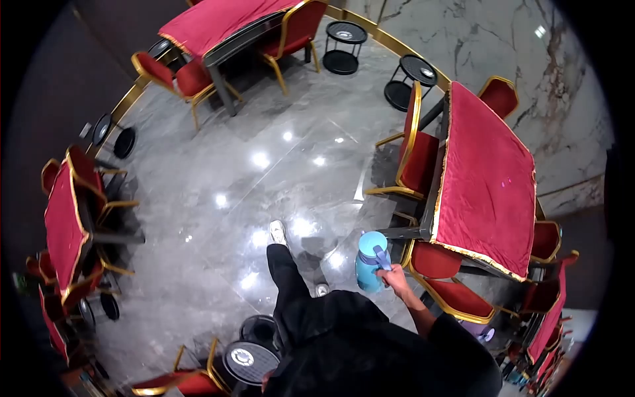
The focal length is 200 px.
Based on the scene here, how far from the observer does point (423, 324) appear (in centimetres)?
36.4

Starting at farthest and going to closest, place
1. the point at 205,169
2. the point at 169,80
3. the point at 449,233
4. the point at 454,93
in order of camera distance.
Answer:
the point at 205,169 → the point at 169,80 → the point at 454,93 → the point at 449,233

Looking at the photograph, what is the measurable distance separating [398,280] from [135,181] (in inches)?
78.39

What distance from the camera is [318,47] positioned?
66.98 inches

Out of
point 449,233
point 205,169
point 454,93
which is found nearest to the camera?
point 449,233

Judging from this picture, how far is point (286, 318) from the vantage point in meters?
0.518

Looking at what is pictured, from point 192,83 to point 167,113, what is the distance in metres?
0.572

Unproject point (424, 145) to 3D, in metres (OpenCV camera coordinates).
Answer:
(0.692, -0.301, 1.061)

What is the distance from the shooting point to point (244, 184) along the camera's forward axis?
1440mm

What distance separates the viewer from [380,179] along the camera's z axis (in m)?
1.486

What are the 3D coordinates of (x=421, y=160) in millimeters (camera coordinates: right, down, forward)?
(664, -208, 1063)

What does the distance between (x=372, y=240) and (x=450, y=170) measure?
537 mm

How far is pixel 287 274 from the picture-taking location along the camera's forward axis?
878 millimetres

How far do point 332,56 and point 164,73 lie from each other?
1.460 m

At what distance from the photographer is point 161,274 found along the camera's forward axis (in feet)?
3.874

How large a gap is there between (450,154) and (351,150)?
830mm

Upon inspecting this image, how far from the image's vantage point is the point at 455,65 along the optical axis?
118.0cm

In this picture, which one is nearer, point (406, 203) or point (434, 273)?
point (434, 273)

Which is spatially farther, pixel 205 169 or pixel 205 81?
pixel 205 169

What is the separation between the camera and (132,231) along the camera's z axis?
1307 mm

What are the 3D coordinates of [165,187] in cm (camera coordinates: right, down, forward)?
(-115.5, -6.5, 133.9)

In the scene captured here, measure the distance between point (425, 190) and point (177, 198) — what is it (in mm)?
1752
